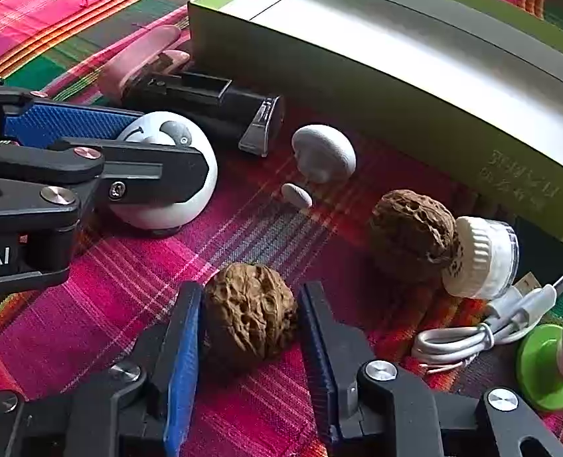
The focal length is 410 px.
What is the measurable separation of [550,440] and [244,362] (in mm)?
80

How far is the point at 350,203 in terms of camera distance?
0.511ft

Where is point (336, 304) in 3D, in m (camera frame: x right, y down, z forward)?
(0.019, 0.025, 0.134)

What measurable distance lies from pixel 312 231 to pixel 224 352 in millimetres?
58

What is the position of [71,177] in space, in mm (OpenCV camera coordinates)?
(-47, -11, 83)

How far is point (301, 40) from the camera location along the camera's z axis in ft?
0.508

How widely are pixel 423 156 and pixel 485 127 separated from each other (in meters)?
0.034

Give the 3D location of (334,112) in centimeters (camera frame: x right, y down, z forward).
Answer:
(2.4, -5.1, 17.6)

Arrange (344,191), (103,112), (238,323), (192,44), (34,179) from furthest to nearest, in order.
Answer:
(192,44) → (344,191) → (103,112) → (238,323) → (34,179)

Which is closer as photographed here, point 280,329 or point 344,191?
point 280,329

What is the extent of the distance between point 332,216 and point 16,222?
113mm

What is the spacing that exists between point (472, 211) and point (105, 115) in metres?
0.149

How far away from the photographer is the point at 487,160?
0.482 feet

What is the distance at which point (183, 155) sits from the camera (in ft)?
0.406

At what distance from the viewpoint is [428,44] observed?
0.741ft

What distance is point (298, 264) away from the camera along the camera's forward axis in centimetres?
14.1

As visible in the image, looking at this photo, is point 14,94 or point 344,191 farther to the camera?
point 344,191

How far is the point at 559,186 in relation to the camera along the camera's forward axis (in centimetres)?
13.4

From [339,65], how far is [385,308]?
95 millimetres

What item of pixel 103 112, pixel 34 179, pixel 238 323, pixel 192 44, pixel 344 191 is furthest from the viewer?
pixel 192 44

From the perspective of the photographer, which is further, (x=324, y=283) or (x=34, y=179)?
(x=324, y=283)

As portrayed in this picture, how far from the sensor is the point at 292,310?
11.3 centimetres

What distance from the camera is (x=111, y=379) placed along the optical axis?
75mm
